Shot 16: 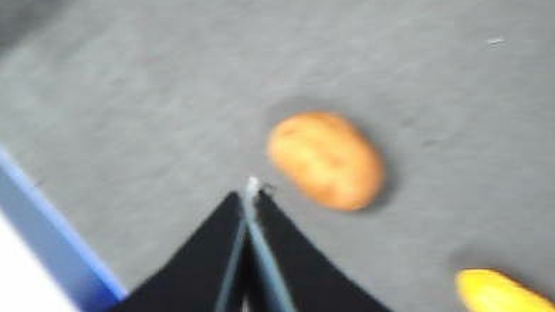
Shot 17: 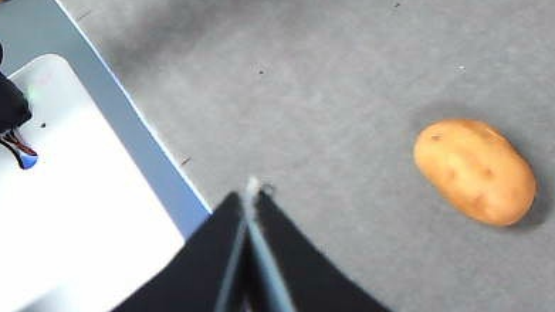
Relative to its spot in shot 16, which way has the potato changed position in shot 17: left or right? right
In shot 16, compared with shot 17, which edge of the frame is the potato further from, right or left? right
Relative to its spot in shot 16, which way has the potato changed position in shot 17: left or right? right
